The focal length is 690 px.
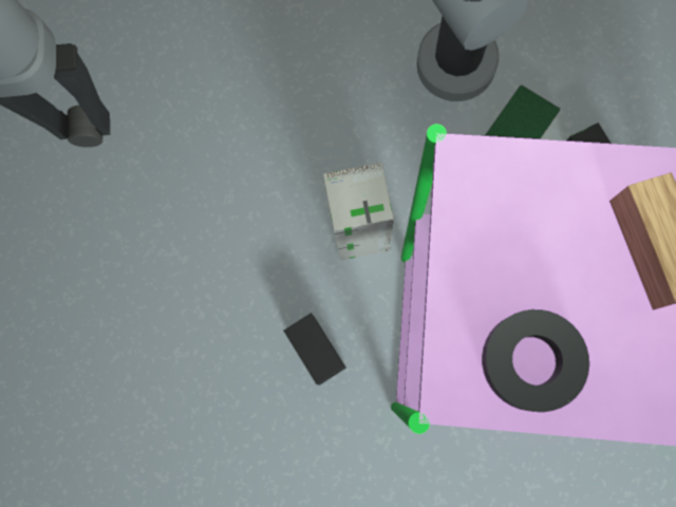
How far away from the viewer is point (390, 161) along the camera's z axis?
0.98 meters

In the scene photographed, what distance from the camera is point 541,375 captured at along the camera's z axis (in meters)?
0.46

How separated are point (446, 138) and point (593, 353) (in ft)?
0.59

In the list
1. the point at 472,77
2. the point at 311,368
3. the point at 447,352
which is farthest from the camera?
the point at 472,77

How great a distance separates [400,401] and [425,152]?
18.34 inches

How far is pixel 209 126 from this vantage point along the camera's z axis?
1007 mm

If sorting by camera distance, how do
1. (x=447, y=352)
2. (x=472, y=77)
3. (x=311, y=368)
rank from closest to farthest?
1. (x=447, y=352)
2. (x=311, y=368)
3. (x=472, y=77)

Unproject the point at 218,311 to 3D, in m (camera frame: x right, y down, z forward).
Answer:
(-0.166, 0.080, 0.953)

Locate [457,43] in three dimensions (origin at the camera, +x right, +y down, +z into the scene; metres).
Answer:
(0.154, -0.269, 0.881)

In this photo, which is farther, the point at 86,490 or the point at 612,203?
the point at 86,490

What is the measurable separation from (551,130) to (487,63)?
0.434ft

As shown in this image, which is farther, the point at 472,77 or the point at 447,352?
the point at 472,77

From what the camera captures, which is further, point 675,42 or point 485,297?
point 675,42

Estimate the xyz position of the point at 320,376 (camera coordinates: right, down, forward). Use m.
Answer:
(-0.022, 0.156, 0.867)

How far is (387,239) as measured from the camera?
0.88m

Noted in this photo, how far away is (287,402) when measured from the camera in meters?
0.92

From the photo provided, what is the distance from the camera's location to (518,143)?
48.9cm

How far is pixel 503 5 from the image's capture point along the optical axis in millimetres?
777

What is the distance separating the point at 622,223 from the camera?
1.531 feet

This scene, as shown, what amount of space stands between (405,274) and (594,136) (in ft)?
1.05

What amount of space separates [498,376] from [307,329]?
463 mm

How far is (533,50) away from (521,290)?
0.65 metres

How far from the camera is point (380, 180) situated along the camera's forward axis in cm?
78.9
